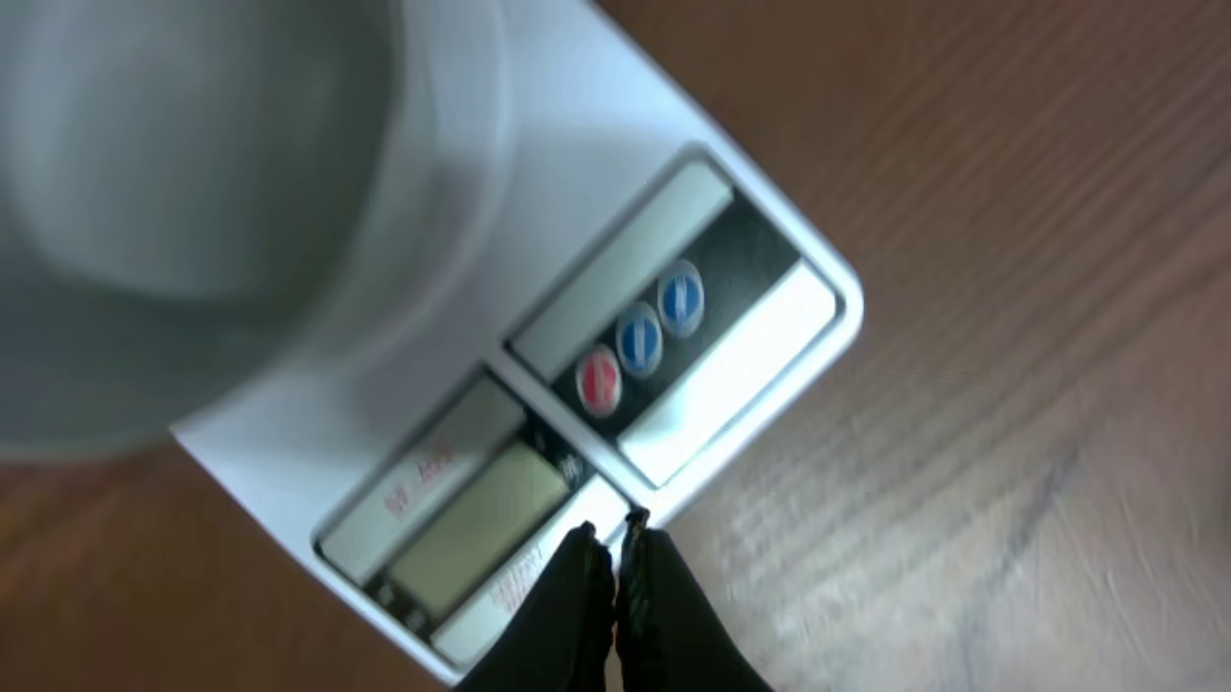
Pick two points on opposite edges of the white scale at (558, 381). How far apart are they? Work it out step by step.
Real size ≈ 15.0 cm
Edge pixels: (270, 531), (694, 107)
Size in pixels = √((694 - 270)² + (531 - 107)²) = 600 px
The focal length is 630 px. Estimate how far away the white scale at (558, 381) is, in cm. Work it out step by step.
Depth = focal length × real size / size in pixels = 630 × 15.0 / 600 = 15.8 cm
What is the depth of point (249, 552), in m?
0.18
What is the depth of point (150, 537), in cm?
18.6
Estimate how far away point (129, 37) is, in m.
0.13
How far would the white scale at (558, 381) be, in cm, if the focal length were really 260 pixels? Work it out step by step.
Depth = focal length × real size / size in pixels = 260 × 15.0 / 600 = 6.5 cm
